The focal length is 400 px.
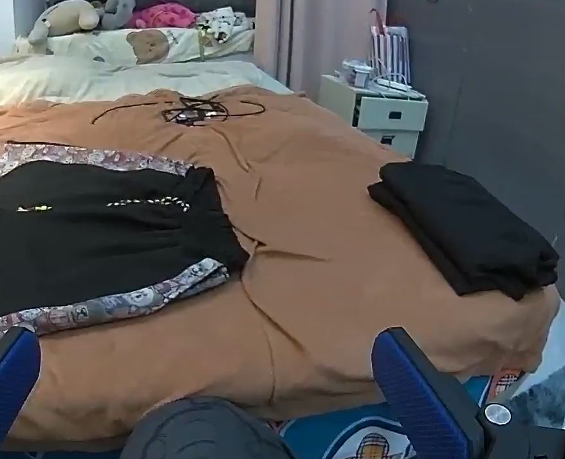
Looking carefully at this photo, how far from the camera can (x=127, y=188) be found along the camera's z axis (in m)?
0.500

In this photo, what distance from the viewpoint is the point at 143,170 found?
1.772 ft

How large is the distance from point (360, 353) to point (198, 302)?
0.150 metres

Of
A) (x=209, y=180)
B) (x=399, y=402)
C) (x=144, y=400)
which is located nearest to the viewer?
(x=399, y=402)

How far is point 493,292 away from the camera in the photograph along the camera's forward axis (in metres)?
0.431

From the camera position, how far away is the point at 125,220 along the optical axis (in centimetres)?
43.1

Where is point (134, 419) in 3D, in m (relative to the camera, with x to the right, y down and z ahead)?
(-0.106, 0.145, 0.273)

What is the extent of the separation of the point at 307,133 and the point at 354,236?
386mm

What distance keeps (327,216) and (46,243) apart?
0.355m

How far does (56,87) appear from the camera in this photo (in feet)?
3.517

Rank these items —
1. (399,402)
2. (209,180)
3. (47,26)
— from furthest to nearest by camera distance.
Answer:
1. (47,26)
2. (209,180)
3. (399,402)

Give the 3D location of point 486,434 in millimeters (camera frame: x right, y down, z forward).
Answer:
(45, 43, 72)

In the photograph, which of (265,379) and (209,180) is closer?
(265,379)

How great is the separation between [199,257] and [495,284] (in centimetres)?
33.1

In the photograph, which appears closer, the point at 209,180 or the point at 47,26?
the point at 209,180

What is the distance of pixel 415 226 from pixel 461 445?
46.8 centimetres

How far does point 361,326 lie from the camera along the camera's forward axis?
1.188 ft

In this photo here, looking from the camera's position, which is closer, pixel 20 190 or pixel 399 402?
pixel 399 402

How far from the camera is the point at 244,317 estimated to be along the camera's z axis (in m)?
0.355

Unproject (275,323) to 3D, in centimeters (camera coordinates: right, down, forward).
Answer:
(-0.5, 8.2, 35.5)

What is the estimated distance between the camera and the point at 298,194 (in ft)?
2.006

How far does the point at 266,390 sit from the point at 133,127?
666 millimetres

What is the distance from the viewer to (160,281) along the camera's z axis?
354 mm
